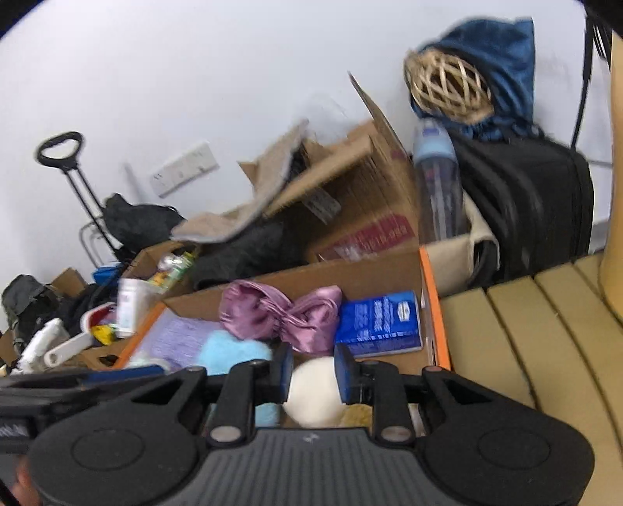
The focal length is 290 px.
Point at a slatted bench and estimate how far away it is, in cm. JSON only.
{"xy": [517, 335], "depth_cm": 19.8}
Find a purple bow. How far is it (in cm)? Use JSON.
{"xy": [280, 311], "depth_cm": 27.1}
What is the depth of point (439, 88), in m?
0.466
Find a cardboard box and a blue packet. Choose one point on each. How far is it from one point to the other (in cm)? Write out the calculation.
Cardboard box: pixel (393, 268), depth ≈ 25.2 cm
Blue packet: pixel (379, 320), depth ≈ 24.5 cm
Offset in the image plane ≈ 4.8 cm
Depth offset = 25.2 − 24.5 = 0.7 cm
Straight-line distance = √(offset in the image plane² + depth offset²) = √(4.8² + 0.7²) = 4.9 cm
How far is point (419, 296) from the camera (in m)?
0.255
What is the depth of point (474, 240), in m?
0.287
